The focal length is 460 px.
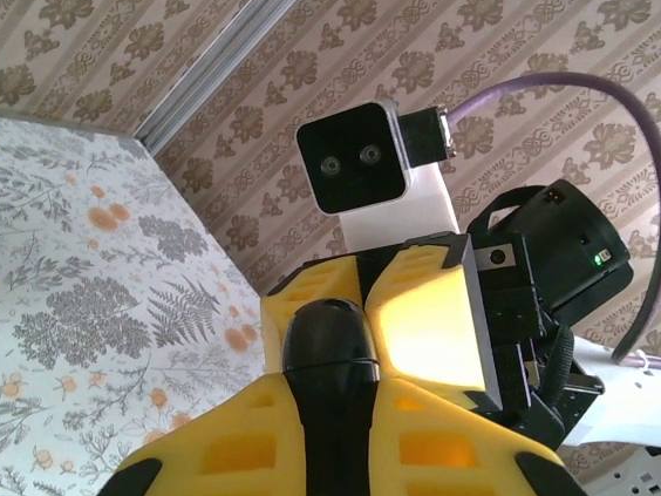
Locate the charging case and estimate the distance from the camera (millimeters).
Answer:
[331,347], 90 millimeters

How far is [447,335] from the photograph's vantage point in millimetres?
118

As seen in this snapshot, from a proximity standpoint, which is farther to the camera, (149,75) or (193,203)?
(193,203)

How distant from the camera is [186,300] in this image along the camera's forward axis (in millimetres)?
613

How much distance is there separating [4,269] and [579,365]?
0.494 meters

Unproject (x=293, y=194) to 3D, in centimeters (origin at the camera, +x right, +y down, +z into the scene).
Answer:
(-6.5, -9.5, 80.5)

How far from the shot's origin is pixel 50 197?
541 millimetres

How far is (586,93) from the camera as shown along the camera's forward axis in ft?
2.176

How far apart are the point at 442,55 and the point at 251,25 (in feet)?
1.076

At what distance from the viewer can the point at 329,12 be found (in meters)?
0.754

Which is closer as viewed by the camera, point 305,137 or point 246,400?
point 246,400

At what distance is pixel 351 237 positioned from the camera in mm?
208

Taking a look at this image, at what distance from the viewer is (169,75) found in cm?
77.7

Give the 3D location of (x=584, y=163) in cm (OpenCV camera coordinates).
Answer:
(37.9, -12.6, 67.5)

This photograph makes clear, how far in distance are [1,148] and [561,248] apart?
1.971 feet

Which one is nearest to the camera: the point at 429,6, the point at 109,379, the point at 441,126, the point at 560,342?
the point at 441,126

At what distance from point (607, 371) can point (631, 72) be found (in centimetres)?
53.7

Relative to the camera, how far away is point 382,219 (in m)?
0.200
